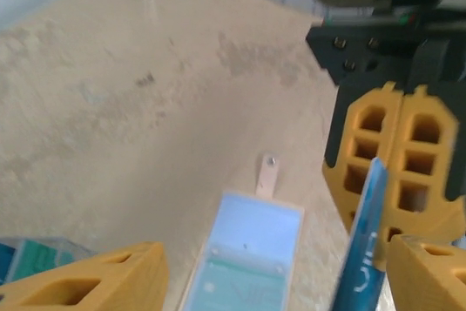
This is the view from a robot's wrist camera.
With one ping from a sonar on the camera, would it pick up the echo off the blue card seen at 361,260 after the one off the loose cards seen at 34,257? No.
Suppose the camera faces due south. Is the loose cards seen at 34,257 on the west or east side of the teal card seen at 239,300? East.
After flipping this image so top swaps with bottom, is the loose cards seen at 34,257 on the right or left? Left.
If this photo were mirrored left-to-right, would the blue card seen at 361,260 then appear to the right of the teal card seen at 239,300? No.
